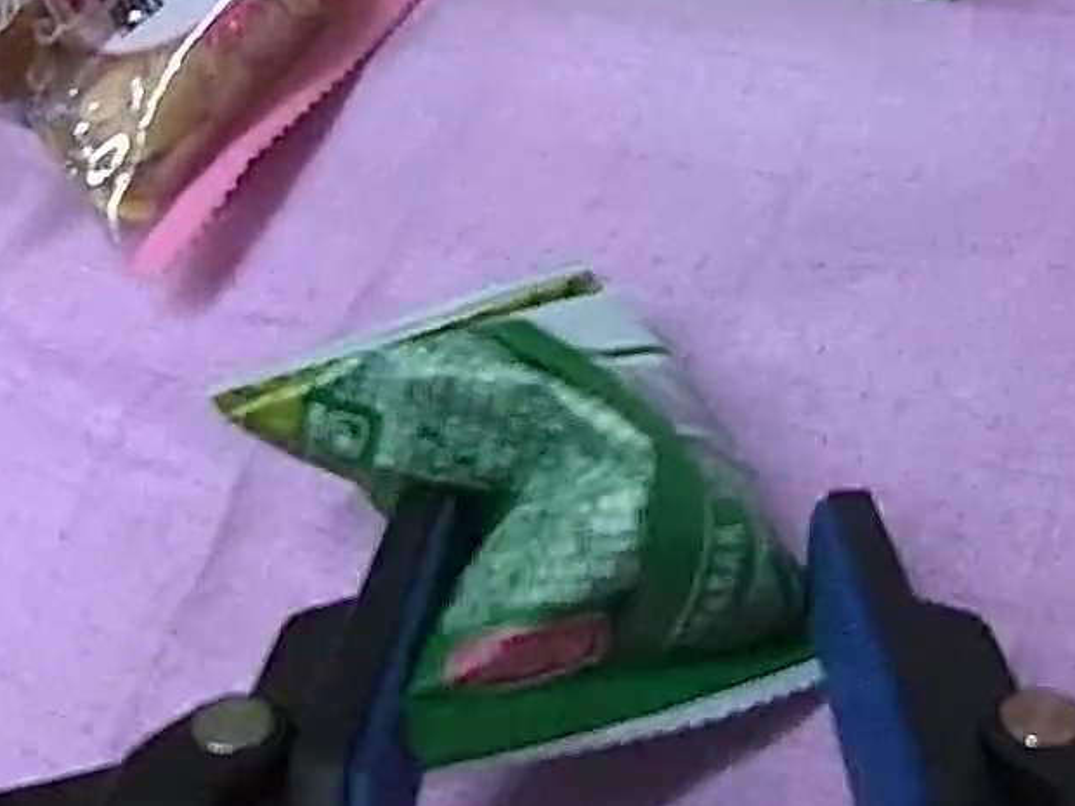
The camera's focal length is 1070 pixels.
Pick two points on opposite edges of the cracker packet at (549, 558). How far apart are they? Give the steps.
True span ≈ 5.1 cm
Edge pixels: (414, 321), (652, 737)
Apparent span = √((652 − 414)² + (737 − 321)²) = 479 px
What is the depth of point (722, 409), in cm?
14.1
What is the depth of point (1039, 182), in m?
0.156
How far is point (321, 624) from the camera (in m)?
0.093
